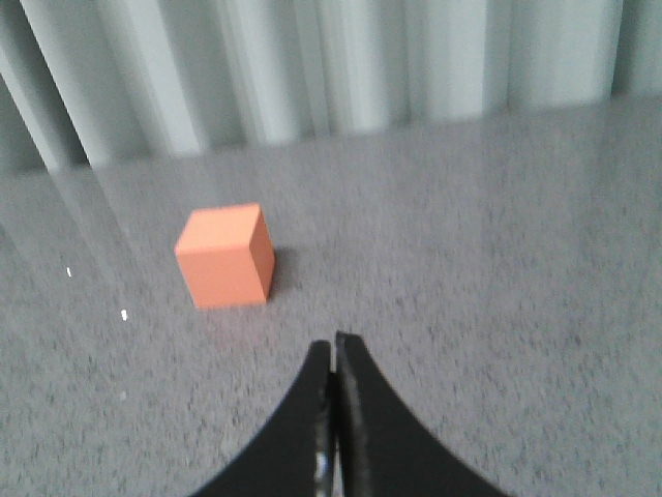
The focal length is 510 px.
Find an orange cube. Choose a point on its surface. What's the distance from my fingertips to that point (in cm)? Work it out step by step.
Where the fingertips would meet: pixel (340, 376), depth ≈ 11.7 cm
Orange cube: pixel (223, 249), depth ≈ 39.5 cm
Forward = object depth - fingertip depth = 39.5 - 11.7 = 27.8 cm
Right of the fingertips ≈ -8.3 cm
Down from the fingertips ≈ -2.2 cm
Total distance = √(forward² + right² + down²) = √(27.8² + (-8.3)² + (-2.2)²) = 29.1 cm
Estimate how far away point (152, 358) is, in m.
0.39
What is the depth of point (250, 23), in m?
0.62
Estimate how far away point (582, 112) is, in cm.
65.8
